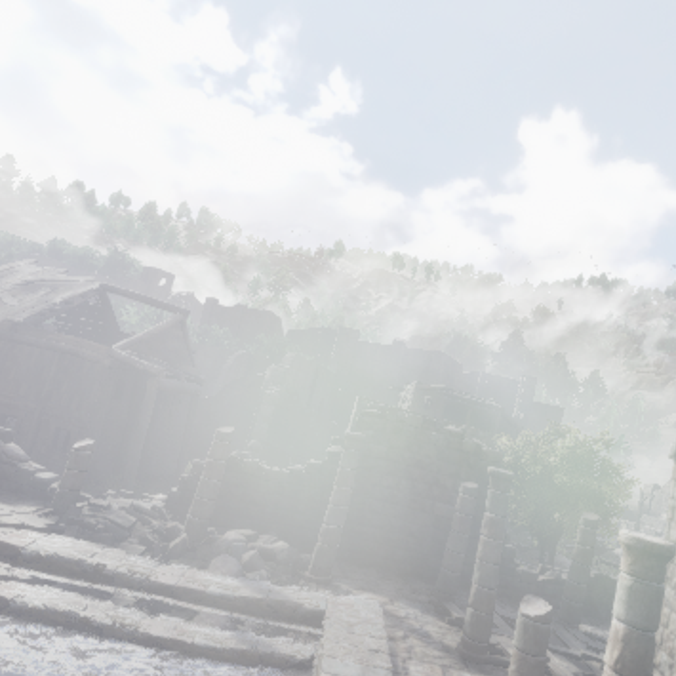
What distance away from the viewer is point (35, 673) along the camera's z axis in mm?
10066

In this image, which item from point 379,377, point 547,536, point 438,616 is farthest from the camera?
point 379,377

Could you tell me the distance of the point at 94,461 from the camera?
2813 cm

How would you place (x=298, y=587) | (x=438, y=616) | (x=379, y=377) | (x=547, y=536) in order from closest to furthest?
(x=298, y=587) → (x=438, y=616) → (x=547, y=536) → (x=379, y=377)

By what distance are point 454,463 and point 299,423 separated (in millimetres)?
26392

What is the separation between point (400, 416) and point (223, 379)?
42.1 m

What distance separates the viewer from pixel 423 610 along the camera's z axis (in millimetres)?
15915

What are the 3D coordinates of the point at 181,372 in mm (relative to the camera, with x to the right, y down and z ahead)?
(-6889, 1573, 29774)

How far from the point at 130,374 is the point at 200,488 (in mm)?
14231

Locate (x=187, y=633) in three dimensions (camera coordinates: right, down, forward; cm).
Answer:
(-278, 575, 1274)

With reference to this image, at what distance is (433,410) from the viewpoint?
4602cm

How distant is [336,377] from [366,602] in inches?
1813

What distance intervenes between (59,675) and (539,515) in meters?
25.4

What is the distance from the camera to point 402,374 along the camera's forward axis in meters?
61.9

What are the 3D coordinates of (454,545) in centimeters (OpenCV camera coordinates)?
(330, 569, 1661)

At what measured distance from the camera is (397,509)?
1941 cm

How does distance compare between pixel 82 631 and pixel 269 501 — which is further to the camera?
pixel 269 501

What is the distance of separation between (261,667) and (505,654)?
5.56m

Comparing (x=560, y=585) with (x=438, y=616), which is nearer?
(x=438, y=616)

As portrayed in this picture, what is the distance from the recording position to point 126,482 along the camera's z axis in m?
26.7

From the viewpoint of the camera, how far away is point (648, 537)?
6624 mm

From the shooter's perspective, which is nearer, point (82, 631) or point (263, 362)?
point (82, 631)

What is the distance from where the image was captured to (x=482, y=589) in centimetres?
1312
